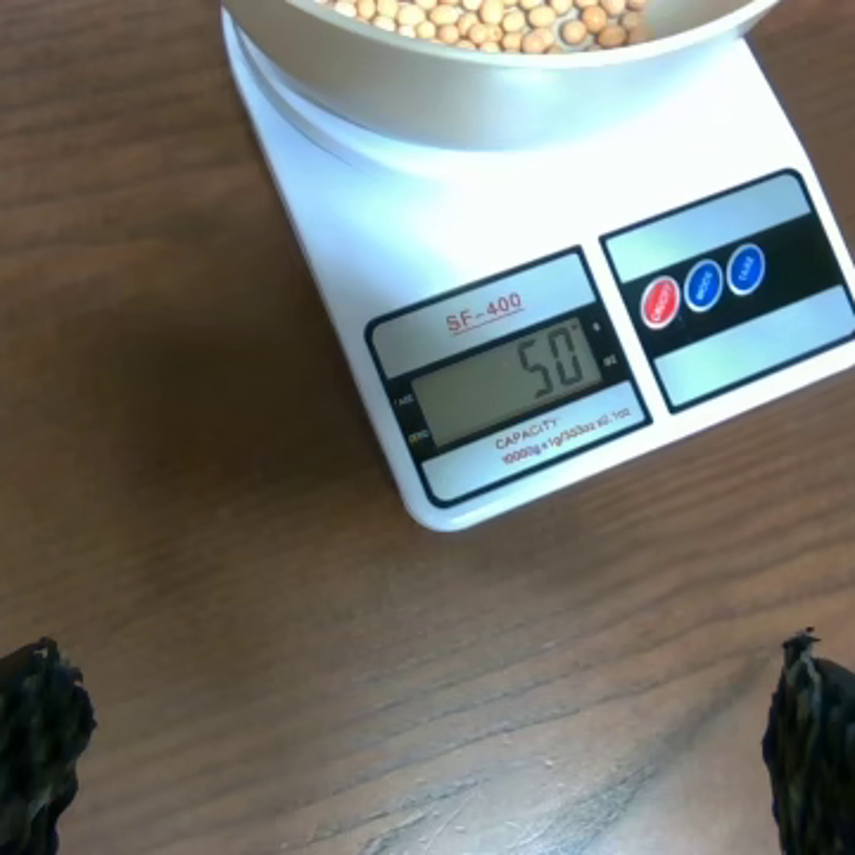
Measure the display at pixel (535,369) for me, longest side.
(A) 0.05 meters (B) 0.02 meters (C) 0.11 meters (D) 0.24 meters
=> (A) 0.05 meters
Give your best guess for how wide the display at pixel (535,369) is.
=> 0.02 meters
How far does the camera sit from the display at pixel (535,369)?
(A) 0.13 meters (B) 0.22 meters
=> (B) 0.22 meters
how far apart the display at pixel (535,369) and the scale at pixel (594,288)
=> 0.03 meters
